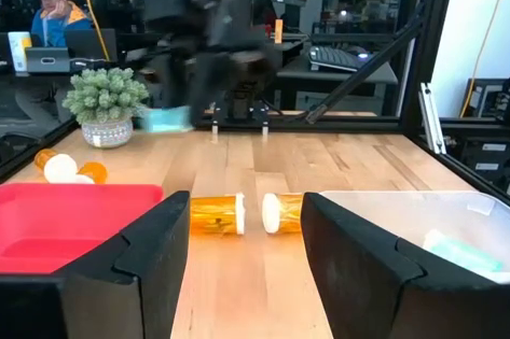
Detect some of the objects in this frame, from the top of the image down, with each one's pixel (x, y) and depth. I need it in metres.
- computer monitor: [80, 43]; 2.112 m
- black keyboard: [319, 56]; 1.198 m
- potted plant: [104, 103]; 0.604 m
- light teal object: [473, 259]; 0.332 m

